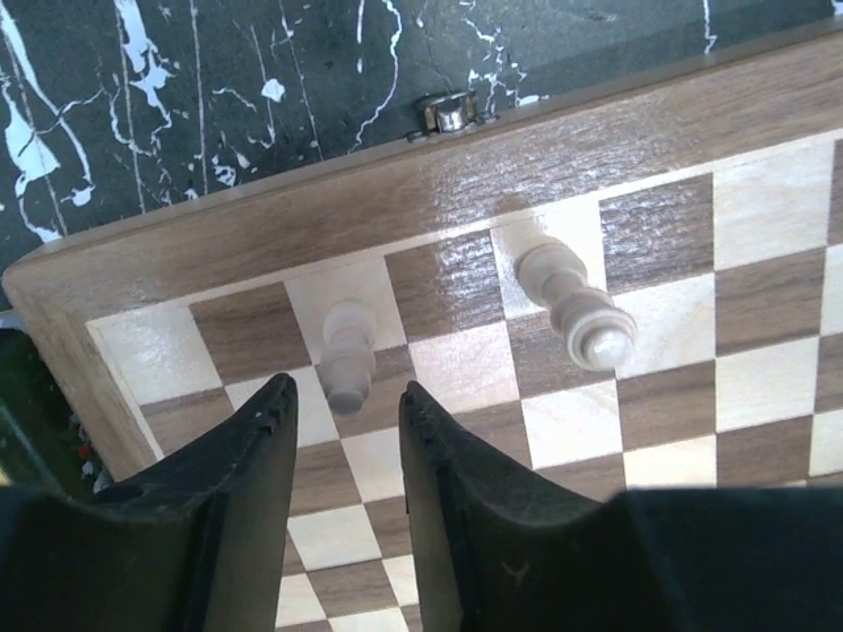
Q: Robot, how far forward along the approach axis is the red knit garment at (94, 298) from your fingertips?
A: not in view
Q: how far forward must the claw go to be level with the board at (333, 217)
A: about 4.2 cm
